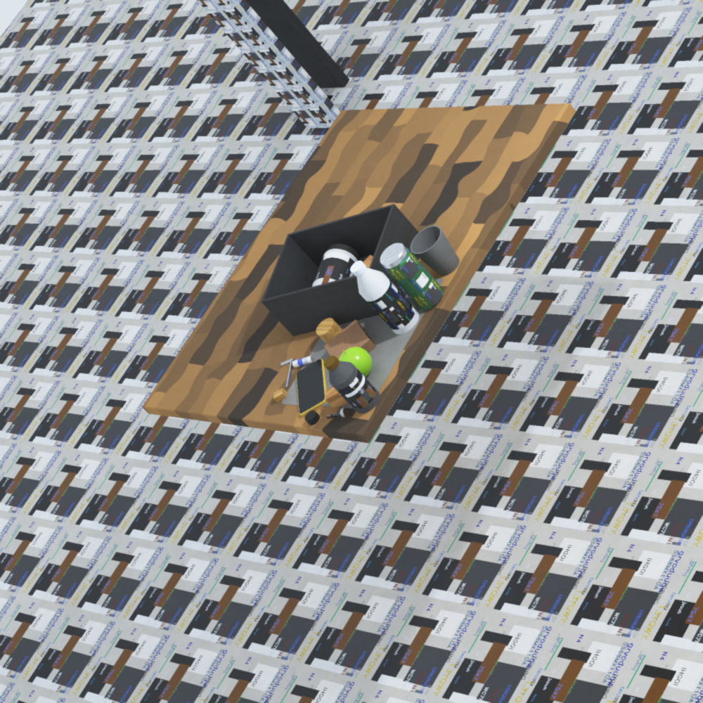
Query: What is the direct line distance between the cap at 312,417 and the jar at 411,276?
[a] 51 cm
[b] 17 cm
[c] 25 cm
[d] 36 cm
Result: d
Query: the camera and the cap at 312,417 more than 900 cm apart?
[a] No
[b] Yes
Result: a
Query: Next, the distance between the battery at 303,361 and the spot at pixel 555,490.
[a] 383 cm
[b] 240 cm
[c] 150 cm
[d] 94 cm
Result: d
